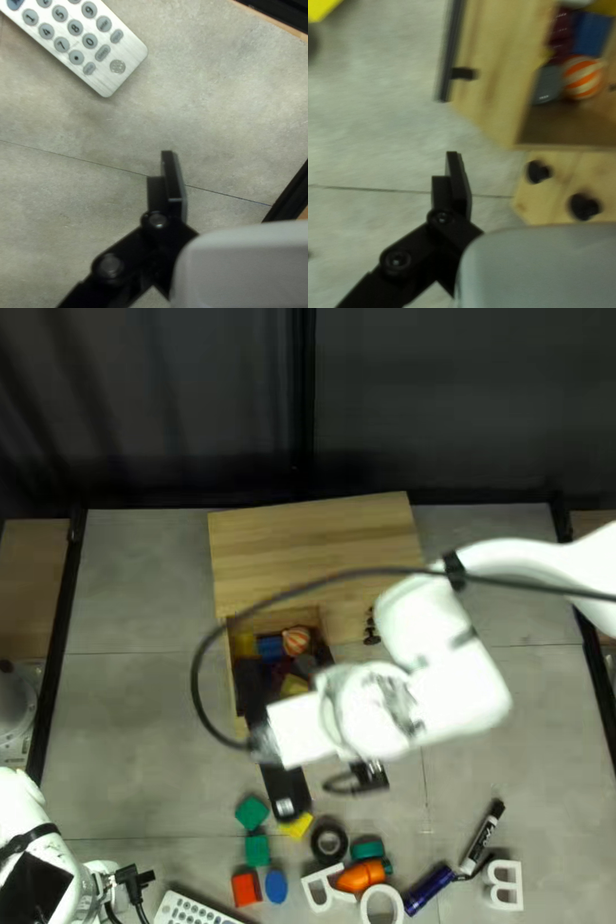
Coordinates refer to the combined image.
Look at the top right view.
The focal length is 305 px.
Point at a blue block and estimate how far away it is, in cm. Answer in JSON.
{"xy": [594, 34], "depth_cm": 32.4}
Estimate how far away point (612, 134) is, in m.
0.286
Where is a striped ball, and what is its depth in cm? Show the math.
Position in the image: (583, 77)
Endpoints: (578, 99), (584, 56)
Apparent size = √((584 − 578)² + (99 − 56)²) = 43 px
Real size ≈ 4.7 cm
Depth = focal length × real size / apparent size = 305 × 4.7 / 43 = 33.3 cm
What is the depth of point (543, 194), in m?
0.410
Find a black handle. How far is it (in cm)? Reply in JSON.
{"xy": [447, 57], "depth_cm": 25.2}
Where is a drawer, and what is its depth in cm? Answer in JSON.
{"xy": [490, 69], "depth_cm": 24.5}
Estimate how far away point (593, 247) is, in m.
0.075
